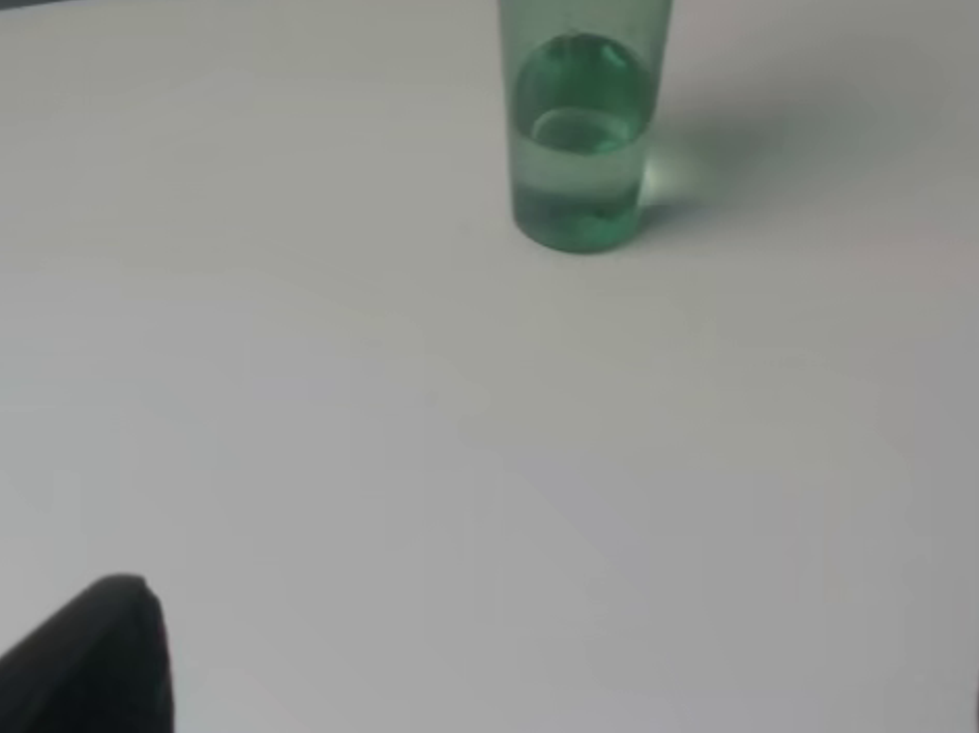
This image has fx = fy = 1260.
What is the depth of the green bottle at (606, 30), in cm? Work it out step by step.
True size: about 6.0 cm
Edge pixels: (501, 30), (667, 30)
Apparent size = 667 - 501 = 166 px
Depth = focal length * true size / apparent size = 1260 * 6.0 / 166 = 45.5 cm
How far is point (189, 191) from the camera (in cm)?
56.6
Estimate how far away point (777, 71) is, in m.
0.607
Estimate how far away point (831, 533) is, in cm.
46.4
